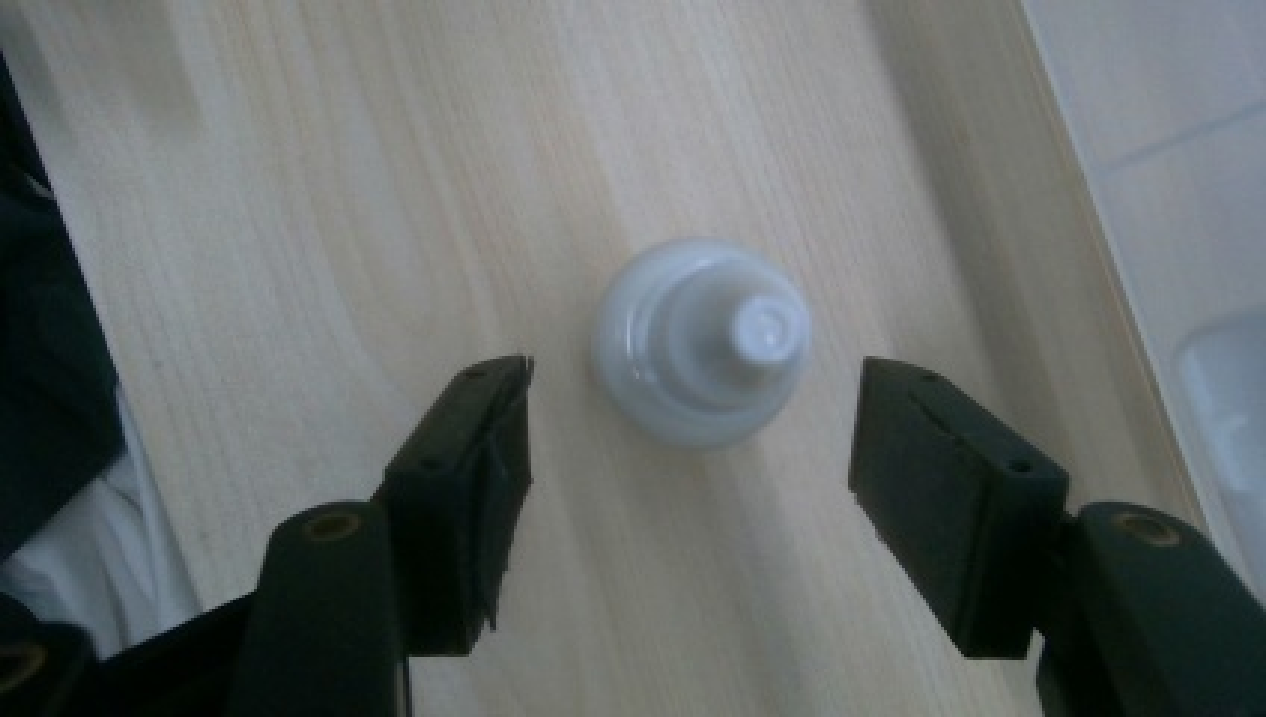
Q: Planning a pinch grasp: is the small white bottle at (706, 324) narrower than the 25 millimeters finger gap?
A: no
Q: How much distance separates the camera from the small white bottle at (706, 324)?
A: 14.2 centimeters
